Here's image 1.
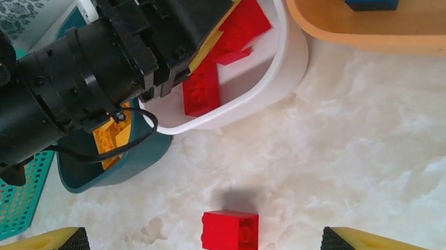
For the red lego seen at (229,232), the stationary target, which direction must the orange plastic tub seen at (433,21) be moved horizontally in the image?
Left
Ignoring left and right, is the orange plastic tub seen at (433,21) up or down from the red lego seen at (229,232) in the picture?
Up
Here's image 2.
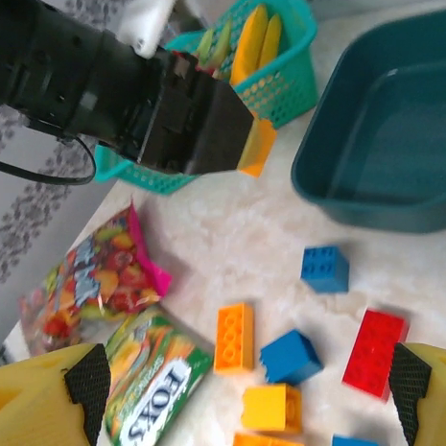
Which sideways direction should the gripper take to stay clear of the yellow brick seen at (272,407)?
Left
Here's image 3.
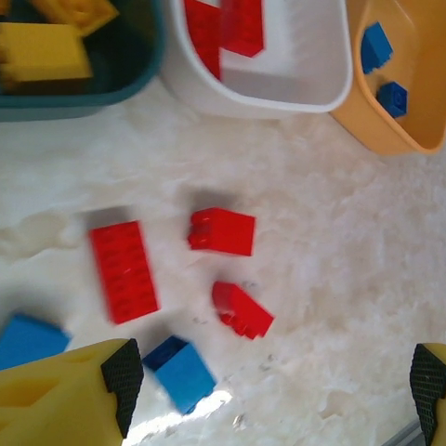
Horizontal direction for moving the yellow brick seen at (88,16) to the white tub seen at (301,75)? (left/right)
Right
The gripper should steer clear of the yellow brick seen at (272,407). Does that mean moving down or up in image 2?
Up
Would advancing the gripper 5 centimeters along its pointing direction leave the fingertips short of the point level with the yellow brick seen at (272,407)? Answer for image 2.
Yep
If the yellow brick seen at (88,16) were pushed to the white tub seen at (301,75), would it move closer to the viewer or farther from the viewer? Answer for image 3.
Farther
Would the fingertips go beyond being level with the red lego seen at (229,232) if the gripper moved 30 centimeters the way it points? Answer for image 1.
Yep
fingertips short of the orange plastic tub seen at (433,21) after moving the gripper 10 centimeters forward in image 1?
Yep
